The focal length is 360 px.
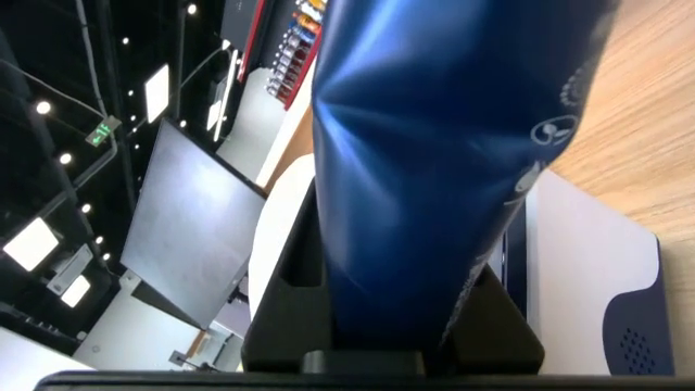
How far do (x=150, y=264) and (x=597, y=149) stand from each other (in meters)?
0.90

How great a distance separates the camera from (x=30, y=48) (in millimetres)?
2842

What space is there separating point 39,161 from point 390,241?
427.9 centimetres

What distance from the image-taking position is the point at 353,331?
7.1 centimetres

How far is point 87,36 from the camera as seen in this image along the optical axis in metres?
3.16

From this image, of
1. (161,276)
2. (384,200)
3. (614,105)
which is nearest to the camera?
(384,200)

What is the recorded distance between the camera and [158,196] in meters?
0.72

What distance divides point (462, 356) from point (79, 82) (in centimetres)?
419.8

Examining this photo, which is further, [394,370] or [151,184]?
[151,184]

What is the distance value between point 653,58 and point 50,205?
4.51 metres

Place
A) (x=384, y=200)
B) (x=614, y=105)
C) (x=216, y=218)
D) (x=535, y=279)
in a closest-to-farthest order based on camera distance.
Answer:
(x=384, y=200)
(x=535, y=279)
(x=614, y=105)
(x=216, y=218)

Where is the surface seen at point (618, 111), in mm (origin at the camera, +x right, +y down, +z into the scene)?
(159, -49, 209)

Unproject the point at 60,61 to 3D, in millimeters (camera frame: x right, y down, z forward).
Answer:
(-2451, -1142, 3067)

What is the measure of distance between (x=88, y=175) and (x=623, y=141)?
4574 mm

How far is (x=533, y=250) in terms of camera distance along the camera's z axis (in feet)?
0.37

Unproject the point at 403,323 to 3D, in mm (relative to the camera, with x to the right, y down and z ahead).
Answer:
(11, 24, 67)

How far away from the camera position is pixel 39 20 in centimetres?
281.3

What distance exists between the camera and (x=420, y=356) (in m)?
0.07

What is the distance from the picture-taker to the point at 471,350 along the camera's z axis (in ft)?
0.22

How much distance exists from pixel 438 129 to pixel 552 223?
0.309 feet

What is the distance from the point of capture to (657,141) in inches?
6.91

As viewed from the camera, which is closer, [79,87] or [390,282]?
[390,282]

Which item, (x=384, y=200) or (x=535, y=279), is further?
(x=535, y=279)
